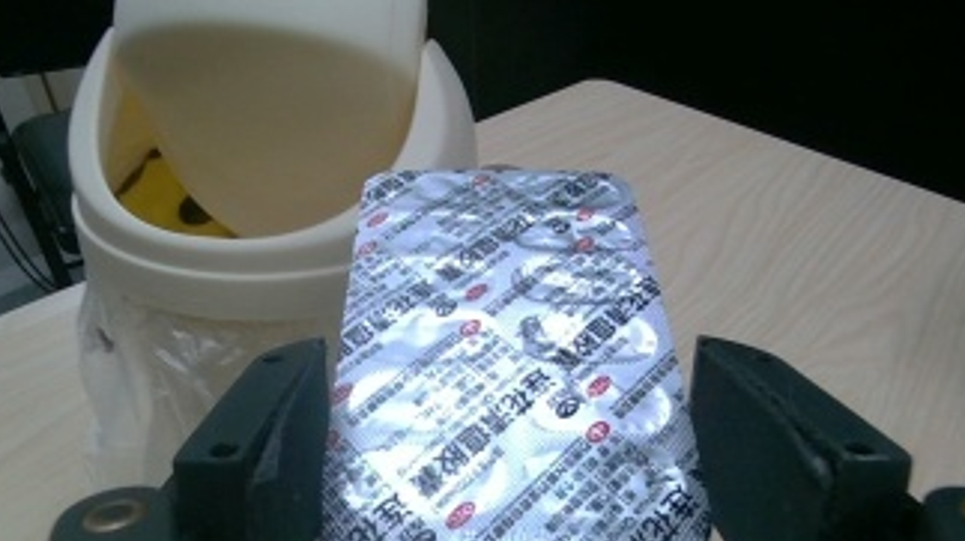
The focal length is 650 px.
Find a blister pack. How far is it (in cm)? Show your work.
Pixel: (509, 369)
Endpoints: (340, 363), (677, 367)
Span in the image = √((677 - 340)² + (367 - 363)²) = 337 px
Physical span ≈ 5.4 cm
Depth = focal length × physical span / span in the image = 650 × 5.4 / 337 = 10.4 cm
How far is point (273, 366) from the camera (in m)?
0.090
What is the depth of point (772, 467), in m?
0.077
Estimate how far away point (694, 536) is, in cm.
8.9
